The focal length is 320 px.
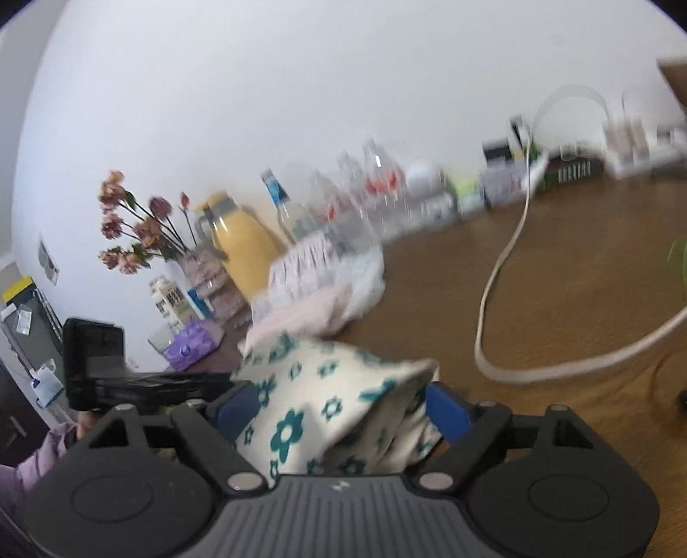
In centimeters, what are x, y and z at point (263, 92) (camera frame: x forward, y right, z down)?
(65.7, -18.5, -44.2)

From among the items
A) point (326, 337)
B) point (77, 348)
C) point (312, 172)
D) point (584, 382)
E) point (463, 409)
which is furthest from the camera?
point (312, 172)

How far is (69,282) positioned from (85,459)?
2.23 m

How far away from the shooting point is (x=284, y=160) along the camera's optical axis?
72.8 centimetres

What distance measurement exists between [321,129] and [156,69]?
58.0 cm

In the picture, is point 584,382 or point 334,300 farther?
point 334,300

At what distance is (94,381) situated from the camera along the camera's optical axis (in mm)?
200

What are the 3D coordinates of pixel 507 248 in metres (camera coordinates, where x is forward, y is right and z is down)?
(0.374, 0.208, -0.042)

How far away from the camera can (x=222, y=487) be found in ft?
0.16

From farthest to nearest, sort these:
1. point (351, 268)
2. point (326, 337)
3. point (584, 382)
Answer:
1. point (351, 268)
2. point (326, 337)
3. point (584, 382)

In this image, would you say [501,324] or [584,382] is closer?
[584,382]

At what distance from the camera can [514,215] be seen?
466 millimetres

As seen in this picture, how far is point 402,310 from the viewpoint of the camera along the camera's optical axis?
1.271 feet

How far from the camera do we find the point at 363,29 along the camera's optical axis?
52.2 centimetres

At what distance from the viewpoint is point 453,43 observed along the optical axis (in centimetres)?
47.9

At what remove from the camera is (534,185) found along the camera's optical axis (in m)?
0.48

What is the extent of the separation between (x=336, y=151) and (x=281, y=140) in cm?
13.8

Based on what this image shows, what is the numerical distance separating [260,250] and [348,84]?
0.44m

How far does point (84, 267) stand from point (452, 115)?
1831 mm

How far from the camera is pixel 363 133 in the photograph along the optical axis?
25.26 inches

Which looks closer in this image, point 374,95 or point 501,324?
point 501,324

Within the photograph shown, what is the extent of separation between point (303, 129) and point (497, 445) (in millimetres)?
728

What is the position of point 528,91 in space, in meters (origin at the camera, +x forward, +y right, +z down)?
(0.472, 0.351, -0.371)
